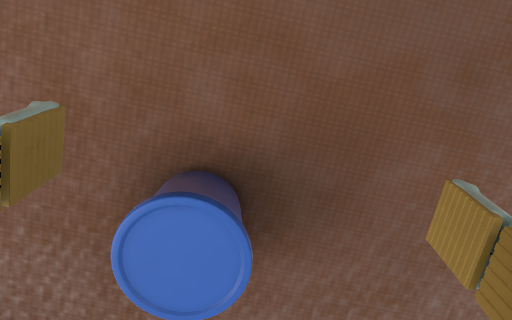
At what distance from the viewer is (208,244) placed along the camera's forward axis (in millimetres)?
264

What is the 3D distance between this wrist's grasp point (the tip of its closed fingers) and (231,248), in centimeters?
8.2

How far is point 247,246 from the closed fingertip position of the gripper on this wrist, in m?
0.08

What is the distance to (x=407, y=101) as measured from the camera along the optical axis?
31.6 cm

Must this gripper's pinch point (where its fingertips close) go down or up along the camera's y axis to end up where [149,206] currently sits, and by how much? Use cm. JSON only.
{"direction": "down", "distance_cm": 2.1}

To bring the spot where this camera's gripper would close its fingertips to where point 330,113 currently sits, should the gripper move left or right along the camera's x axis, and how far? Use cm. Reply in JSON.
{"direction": "right", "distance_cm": 5.7}

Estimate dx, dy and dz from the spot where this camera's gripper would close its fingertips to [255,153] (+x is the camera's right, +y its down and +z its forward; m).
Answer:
(0.001, -0.012, 0.128)

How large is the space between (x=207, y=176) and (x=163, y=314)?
0.328 ft

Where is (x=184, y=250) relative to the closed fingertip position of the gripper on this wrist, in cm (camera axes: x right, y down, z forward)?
(-4.3, 4.9, 6.5)

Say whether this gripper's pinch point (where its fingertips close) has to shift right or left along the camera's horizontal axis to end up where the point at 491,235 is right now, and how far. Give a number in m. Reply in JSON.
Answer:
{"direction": "right", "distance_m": 0.090}

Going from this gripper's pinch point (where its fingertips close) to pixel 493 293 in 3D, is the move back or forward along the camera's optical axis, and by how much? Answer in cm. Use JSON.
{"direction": "back", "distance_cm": 4.9}

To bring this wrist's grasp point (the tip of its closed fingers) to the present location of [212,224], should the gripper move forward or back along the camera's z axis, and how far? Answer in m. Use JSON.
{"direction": "forward", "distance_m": 0.060}

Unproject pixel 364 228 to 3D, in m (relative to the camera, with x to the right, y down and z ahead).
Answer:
(0.088, 0.056, 0.347)

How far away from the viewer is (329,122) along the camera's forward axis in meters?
0.32

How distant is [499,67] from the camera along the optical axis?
0.31 meters

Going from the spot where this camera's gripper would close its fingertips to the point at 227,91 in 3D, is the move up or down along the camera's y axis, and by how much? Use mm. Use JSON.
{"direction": "up", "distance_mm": 57}

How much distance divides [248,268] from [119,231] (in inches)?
3.24

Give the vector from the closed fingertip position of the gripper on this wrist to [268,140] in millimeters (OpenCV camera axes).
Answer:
(11, -22, 125)

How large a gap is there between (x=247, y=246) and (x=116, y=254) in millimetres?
81

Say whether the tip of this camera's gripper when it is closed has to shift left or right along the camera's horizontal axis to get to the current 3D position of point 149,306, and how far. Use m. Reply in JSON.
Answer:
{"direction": "left", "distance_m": 0.067}
